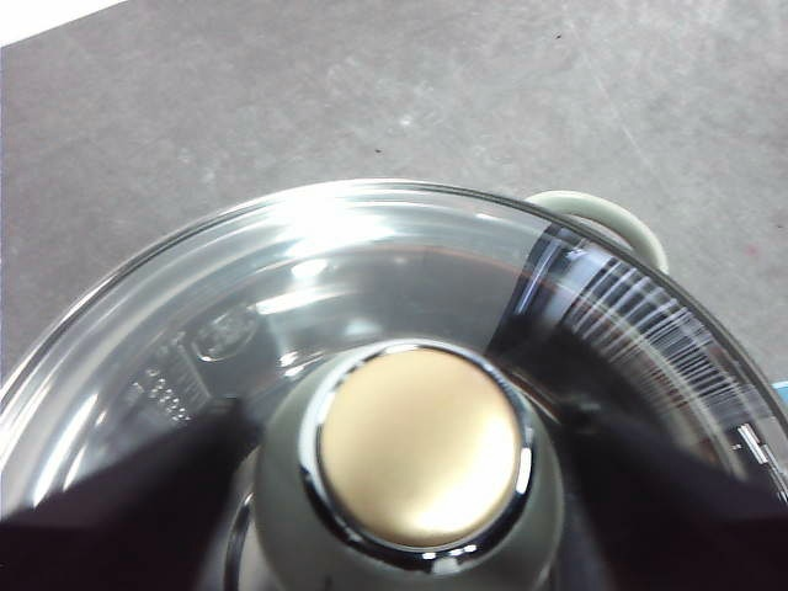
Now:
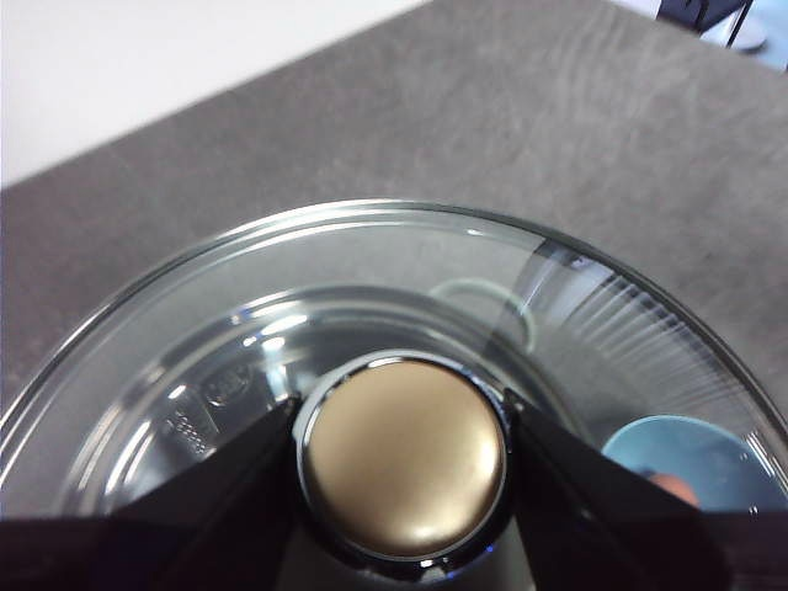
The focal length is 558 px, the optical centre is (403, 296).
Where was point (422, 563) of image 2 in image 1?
moved
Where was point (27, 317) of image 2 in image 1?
out of view
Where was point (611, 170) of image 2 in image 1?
[686, 84]
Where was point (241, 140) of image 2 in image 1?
[231, 29]
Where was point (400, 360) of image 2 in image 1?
moved
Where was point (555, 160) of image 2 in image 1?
[620, 69]
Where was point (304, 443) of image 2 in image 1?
moved
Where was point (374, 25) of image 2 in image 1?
out of view
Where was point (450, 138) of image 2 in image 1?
[490, 37]
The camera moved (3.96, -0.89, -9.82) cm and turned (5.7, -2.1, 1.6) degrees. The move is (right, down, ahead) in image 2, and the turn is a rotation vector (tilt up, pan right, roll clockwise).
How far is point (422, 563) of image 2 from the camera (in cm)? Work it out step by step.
In image 1: it moved, so can't triangulate
Depth by eye ≈ 9.2 cm
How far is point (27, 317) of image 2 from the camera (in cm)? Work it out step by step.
In image 1: out of view, so can't triangulate
Depth by eye ≈ 47.8 cm
